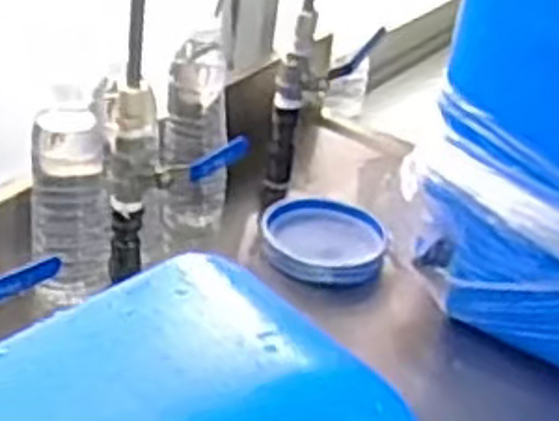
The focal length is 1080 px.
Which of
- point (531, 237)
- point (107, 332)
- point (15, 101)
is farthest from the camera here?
point (15, 101)

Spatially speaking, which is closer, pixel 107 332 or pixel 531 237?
pixel 107 332

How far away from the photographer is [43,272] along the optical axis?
2.502 feet

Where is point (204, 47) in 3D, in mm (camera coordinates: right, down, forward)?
(-69, -149, 993)

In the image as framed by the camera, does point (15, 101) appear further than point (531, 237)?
Yes

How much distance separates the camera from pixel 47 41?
1.001 meters

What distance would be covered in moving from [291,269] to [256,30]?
1.146 ft

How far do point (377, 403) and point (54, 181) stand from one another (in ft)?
2.025

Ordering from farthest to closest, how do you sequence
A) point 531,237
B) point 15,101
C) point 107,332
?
point 15,101 > point 531,237 > point 107,332

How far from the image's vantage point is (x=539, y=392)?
3.031 feet

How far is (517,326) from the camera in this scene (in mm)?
936

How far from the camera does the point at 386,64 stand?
1.482 meters

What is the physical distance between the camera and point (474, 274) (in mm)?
941

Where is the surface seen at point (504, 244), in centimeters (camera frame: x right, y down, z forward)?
(18.2, 2.9, 90.4)

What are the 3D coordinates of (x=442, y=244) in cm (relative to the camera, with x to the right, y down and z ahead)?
(14.1, 3.0, 96.0)

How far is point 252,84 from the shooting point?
3.655ft

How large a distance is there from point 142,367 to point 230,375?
3.2 centimetres

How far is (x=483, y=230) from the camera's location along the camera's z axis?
91.7 centimetres

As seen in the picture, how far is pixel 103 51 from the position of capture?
1077mm

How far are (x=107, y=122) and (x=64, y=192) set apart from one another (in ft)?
0.239

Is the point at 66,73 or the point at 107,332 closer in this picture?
the point at 107,332

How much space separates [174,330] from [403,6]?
1.168m
